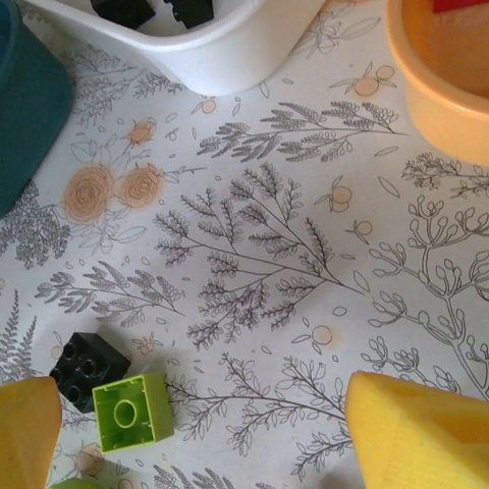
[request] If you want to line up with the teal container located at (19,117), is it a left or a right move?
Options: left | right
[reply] left
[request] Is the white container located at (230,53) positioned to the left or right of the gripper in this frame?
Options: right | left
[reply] right
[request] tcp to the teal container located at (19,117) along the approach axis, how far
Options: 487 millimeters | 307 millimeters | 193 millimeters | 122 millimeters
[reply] 193 millimeters
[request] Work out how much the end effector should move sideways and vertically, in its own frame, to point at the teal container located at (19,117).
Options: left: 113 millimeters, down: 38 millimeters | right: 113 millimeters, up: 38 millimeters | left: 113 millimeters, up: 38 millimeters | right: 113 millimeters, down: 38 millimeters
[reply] left: 113 millimeters, up: 38 millimeters
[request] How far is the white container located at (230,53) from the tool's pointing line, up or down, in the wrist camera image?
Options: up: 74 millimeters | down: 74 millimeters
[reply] up: 74 millimeters
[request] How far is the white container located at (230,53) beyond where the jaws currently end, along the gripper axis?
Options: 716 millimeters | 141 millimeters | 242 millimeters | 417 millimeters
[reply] 141 millimeters
